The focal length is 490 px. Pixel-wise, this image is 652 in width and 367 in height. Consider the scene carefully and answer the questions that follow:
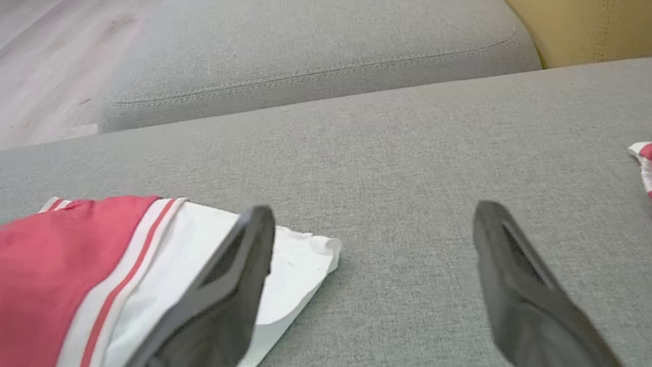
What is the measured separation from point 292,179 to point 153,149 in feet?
0.470

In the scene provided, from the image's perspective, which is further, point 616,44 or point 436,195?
point 616,44

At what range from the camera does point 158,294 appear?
25.5 centimetres

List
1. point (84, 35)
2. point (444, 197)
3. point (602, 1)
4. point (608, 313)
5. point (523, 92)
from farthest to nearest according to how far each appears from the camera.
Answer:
point (84, 35) > point (602, 1) > point (523, 92) > point (444, 197) > point (608, 313)

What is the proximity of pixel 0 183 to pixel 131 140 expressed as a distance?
4.05 inches

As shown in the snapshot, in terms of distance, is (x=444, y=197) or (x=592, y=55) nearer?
(x=444, y=197)

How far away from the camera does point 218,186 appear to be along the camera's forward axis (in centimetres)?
34.3

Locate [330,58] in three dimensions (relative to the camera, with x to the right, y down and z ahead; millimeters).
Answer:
(6, -148, 585)

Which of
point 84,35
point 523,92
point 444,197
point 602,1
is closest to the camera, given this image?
point 444,197

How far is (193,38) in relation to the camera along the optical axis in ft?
2.157

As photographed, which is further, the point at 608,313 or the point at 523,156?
the point at 523,156

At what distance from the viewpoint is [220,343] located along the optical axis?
0.080 meters

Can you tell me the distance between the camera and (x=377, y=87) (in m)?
0.579

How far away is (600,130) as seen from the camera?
1.074 ft

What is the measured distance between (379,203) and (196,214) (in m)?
0.111

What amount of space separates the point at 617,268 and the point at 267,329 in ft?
0.570

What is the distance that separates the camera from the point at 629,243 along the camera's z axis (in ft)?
0.799

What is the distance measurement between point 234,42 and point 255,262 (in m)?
0.578

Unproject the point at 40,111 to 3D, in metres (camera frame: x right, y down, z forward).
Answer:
(-0.810, -0.205, 1.463)

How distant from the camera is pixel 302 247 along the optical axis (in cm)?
27.1

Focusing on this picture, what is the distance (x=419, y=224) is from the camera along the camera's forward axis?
0.279 m

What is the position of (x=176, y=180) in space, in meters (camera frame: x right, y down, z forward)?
(-0.106, -0.002, 0.361)

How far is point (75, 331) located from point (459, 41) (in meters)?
0.500
